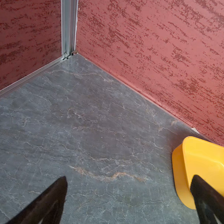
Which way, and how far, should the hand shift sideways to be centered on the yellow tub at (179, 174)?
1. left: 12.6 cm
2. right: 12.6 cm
2
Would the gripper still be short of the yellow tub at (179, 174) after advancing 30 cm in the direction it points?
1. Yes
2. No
2
